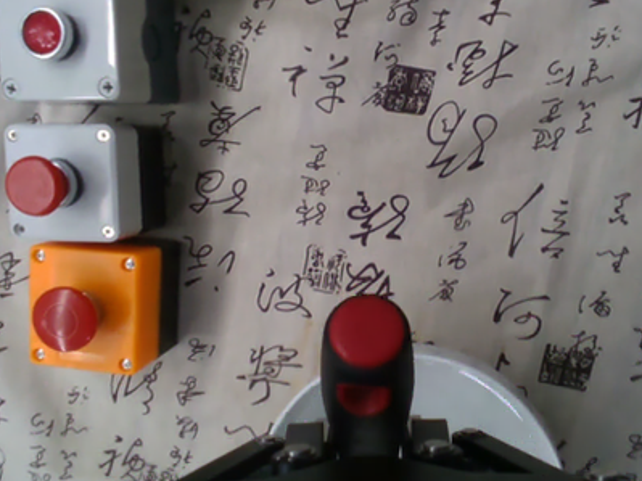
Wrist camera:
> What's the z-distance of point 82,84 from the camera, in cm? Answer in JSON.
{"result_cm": 42.9}
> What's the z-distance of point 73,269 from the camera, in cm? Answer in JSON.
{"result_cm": 46.9}
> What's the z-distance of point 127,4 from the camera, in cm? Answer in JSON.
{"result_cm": 43.3}
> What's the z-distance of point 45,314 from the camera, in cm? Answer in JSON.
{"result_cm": 45.8}
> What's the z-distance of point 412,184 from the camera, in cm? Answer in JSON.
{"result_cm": 47.2}
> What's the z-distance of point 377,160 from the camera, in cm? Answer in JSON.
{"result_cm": 47.4}
